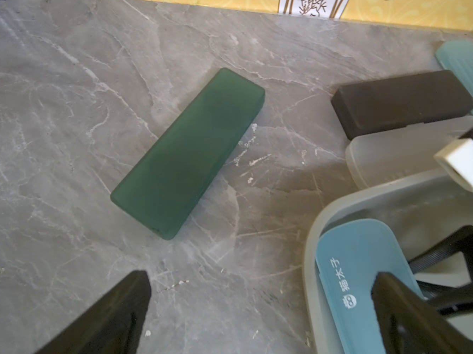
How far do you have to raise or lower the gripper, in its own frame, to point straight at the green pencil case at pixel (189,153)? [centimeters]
down: 2.6cm
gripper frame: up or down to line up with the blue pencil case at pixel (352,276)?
down
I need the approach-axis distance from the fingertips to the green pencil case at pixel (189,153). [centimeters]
~16.2cm
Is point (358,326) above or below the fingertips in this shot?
below
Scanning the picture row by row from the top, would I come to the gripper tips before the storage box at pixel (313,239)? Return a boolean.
false
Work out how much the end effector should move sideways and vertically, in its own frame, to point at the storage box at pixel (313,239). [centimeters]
right: 4.6cm, down: 5.5cm
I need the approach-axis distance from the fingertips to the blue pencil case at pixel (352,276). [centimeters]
~8.0cm
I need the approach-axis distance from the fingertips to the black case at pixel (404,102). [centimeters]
~24.6cm
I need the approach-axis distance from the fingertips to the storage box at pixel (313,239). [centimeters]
~7.6cm
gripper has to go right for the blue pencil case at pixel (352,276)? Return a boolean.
true
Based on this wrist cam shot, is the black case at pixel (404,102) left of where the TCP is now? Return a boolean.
false
